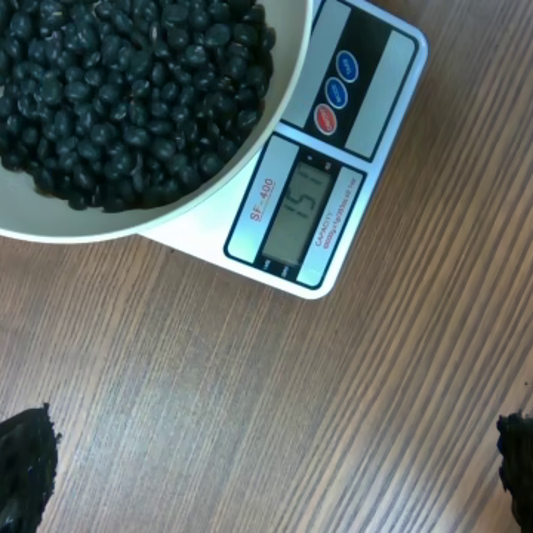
The forward offset of the bowl at x=39, y=222 from the gripper's fingertips along the gripper's pointing direction is 0.095 m.
For the jaws to point directly at the beans at x=119, y=89, the camera frame direction is up.
Compared with the fingertips, the beans at x=119, y=89 sit off to the side by 0.071 m left.
The gripper is lined up with the bowl at x=39, y=222 once it moves 0.092 m left and 0.009 m up.
The beans at x=119, y=89 are at a depth of 0.201 m.
